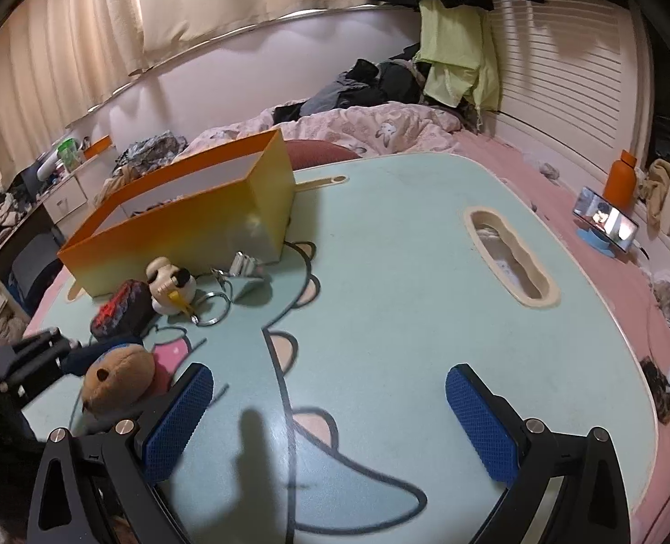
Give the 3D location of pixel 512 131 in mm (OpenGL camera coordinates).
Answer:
(624, 504, -750)

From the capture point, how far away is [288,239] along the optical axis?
214 millimetres

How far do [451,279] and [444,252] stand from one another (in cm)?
2.5

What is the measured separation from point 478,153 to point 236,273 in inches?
32.01

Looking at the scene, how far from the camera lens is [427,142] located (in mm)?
607

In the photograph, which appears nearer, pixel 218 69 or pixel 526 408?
pixel 526 408

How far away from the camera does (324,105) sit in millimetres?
966

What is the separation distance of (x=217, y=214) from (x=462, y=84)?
1005 mm

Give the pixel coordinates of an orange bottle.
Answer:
(619,183)

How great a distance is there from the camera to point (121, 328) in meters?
0.15

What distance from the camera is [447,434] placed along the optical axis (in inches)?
3.72

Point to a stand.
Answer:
(596, 241)

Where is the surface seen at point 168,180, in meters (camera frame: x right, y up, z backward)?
(-0.183, 0.104, -0.259)

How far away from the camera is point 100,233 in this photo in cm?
16.3

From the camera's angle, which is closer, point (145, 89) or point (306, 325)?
point (306, 325)

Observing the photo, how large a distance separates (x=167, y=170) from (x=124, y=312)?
17.5 centimetres

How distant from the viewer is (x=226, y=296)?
0.18 metres

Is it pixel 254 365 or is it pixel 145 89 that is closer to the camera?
pixel 254 365

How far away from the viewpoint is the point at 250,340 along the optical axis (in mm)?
148

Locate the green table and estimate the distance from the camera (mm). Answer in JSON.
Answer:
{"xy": [420, 278], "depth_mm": 161}
